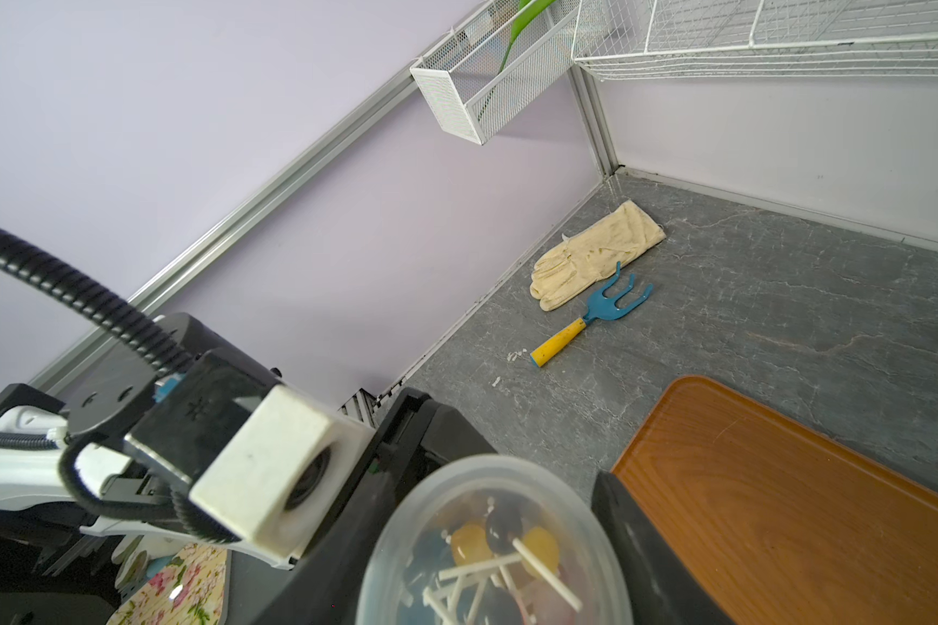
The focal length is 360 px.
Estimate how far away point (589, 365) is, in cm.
54.7
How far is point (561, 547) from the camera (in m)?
0.078
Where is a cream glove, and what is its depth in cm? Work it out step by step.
Position in the image: (624, 234)
Edges: (530, 291), (651, 218)
Size in pixels = sqrt((651 - 530)^2 + (291 - 218)^2) = 141 px
Real size: about 24.4 cm
Distance from the camera = focal length * real size / size in pixels = 360 * 24.4 / 141 = 62.3 cm
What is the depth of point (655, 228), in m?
0.626
